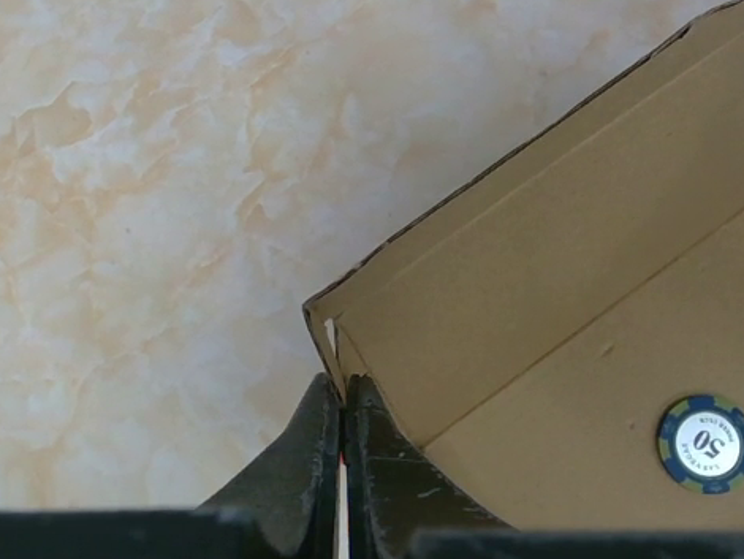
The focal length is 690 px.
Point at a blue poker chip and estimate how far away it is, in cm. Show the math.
Position in the image: (705, 441)
Opposite edges: (707, 395), (707, 493)
Size in pixels = 493 - 395 = 98 px
Actual size ≈ 4.0 cm
Depth = focal length * actual size / size in pixels = 690 * 4.0 / 98 = 28.2 cm
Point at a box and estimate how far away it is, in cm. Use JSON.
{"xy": [592, 227], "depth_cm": 18.9}
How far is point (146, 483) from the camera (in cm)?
29.3
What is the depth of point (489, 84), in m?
0.320
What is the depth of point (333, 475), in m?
0.094
